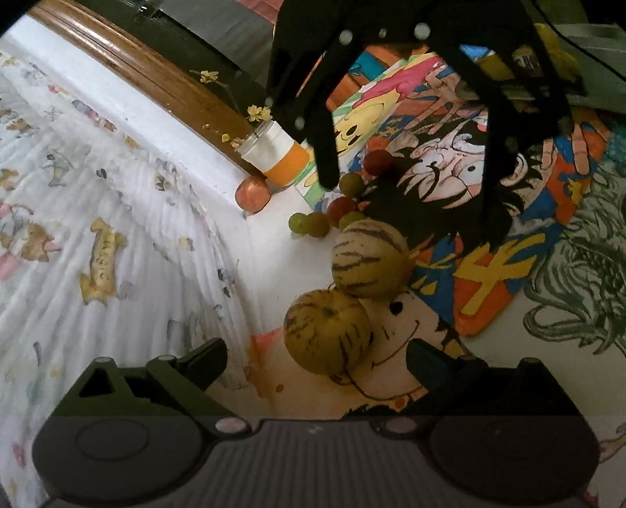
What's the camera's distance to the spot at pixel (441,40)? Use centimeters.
8.1cm or so.

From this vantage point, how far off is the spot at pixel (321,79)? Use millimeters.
Depth: 127mm.

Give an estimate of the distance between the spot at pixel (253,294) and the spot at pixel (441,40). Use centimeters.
Close to 29.6cm.

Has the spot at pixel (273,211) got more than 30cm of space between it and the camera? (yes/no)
Yes

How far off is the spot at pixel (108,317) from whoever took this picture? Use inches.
4.5in, roughly.

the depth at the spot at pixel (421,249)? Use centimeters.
It's about 19.2cm away.

